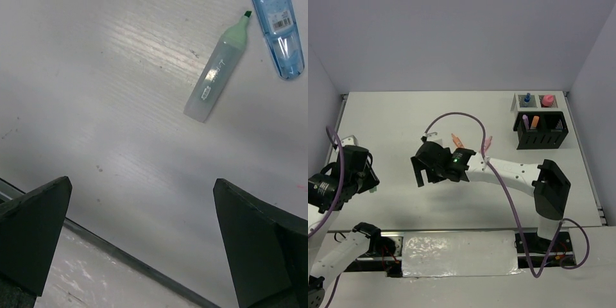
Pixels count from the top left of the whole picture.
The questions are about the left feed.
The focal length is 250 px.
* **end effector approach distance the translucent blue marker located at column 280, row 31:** 13 cm
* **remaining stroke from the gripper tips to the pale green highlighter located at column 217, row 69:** 12 cm
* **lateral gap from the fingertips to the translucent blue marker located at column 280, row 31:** 11 cm to the right
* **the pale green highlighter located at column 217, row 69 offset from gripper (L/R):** 7 cm to the right
